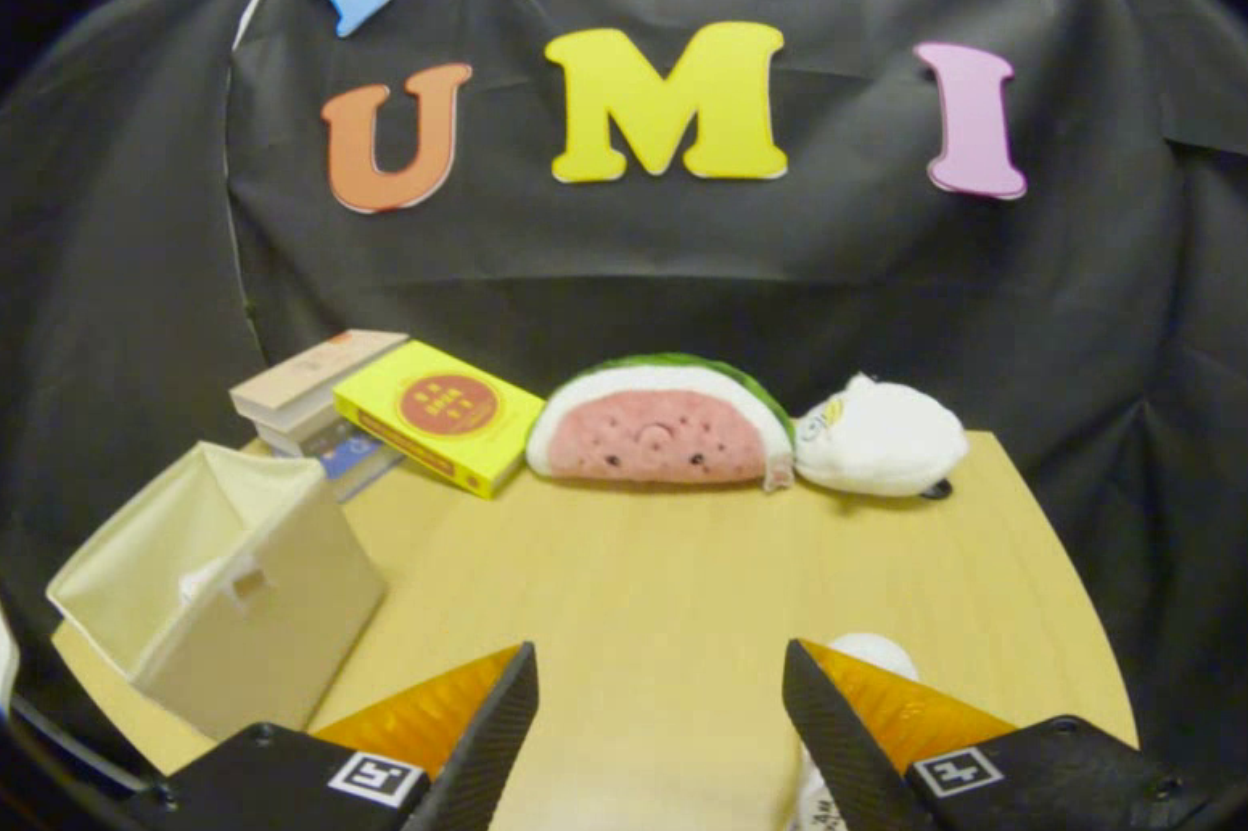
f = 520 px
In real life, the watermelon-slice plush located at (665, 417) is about 261mm long.
